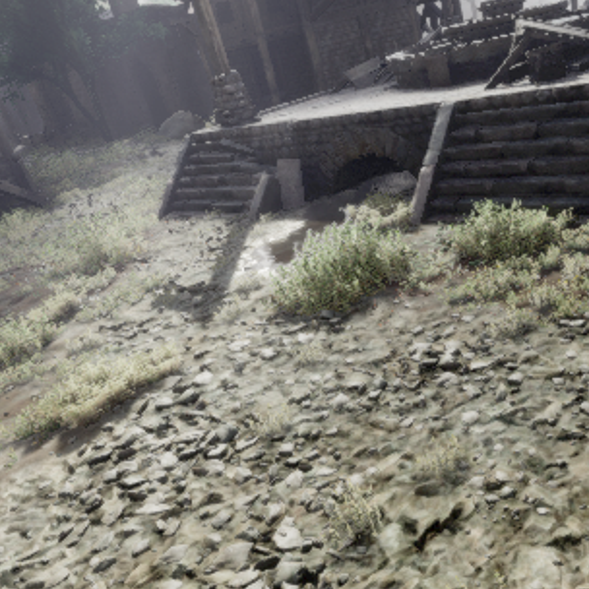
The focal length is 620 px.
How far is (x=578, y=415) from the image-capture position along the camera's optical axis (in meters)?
4.45

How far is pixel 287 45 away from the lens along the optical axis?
3435 centimetres

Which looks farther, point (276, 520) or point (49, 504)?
point (49, 504)

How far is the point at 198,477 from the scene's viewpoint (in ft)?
17.6

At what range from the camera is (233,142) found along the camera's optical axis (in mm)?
15384

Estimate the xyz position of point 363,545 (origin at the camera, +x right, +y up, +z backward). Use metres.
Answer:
(0.47, -1.66, -4.01)

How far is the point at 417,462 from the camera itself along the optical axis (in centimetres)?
446

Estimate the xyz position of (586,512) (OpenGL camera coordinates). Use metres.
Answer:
(1.85, -1.38, -3.59)

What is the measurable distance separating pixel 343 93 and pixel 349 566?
1609 cm

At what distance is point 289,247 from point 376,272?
2961 mm

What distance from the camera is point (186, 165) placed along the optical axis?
16453 mm

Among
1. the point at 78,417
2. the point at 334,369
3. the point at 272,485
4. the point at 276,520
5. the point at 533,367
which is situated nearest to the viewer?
the point at 276,520

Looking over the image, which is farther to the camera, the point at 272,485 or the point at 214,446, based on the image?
the point at 214,446

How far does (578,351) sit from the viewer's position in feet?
17.2

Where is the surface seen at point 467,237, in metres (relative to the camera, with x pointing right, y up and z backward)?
(2.44, 0.79, -8.35)

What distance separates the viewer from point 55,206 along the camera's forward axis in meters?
22.8

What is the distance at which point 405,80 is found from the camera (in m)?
15.0

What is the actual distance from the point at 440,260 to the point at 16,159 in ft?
59.7

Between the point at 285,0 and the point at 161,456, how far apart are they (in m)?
30.2

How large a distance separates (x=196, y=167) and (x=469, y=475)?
12860 millimetres

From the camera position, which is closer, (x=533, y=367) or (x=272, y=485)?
(x=272, y=485)

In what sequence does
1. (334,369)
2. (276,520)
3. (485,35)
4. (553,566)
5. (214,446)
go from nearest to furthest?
(553,566) < (276,520) < (214,446) < (334,369) < (485,35)

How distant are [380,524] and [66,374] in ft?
17.9
